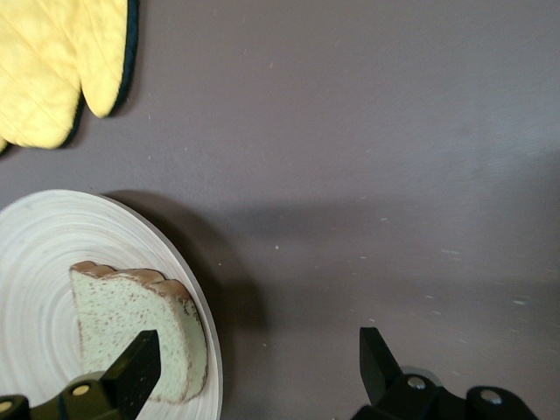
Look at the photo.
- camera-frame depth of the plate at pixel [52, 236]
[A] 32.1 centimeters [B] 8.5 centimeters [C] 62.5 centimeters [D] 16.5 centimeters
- [A]
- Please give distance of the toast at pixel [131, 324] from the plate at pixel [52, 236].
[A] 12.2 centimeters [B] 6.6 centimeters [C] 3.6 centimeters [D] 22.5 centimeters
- [A]
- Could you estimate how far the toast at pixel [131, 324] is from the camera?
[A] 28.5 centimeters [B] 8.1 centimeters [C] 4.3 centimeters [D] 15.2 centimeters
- [A]
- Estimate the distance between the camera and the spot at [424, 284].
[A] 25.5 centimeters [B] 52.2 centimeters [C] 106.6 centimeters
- [A]
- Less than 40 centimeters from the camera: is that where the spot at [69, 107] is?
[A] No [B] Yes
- [B]
